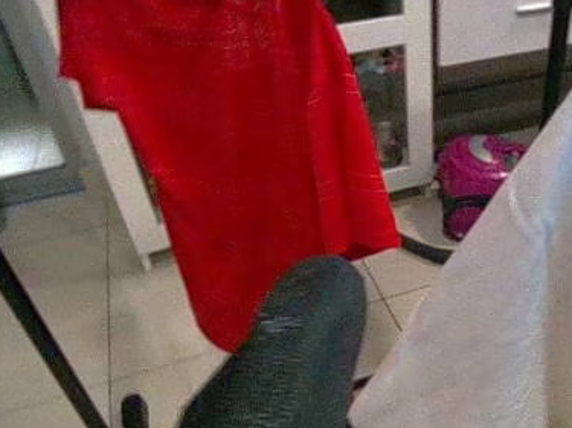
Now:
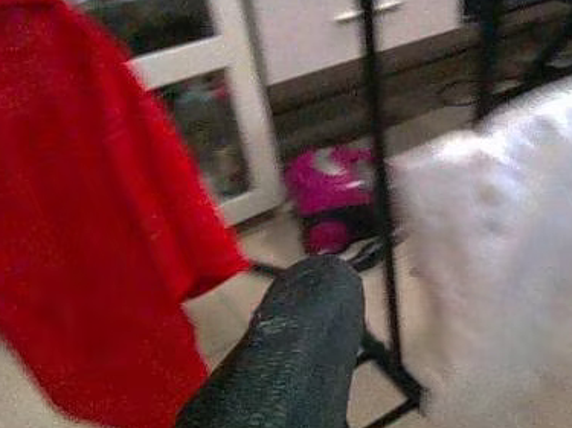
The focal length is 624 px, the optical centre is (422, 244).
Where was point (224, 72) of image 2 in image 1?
[401, 49]
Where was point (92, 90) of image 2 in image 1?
[304, 56]
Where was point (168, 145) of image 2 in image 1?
[359, 115]
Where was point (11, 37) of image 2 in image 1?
[246, 0]
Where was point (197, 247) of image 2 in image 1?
[366, 213]
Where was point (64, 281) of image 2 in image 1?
[243, 221]
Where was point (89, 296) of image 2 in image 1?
[260, 239]
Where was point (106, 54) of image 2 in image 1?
[322, 24]
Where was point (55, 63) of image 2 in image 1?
[278, 28]
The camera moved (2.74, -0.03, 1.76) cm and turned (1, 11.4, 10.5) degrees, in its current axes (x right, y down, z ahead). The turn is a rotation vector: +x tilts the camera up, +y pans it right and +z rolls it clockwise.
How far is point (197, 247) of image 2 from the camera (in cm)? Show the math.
Match in image 1: (366, 213)
Lens distortion: small
Corrected for the turn = (366, 213) rotated by (-1, -11.4, -10.5) degrees = (234, 246)
Parallax in x = 234 - 197 = 37 px
Pixels from centre = 234 - 422 = -188 px
Depth = (focal length * move right - pixels from centre * move ahead) / parallax = (624 * 2.74 - (-188) * 1.76) / 37 = (1709.76 - (-330.88)) / 37 = 2040.64 / 37 = 55.2 cm
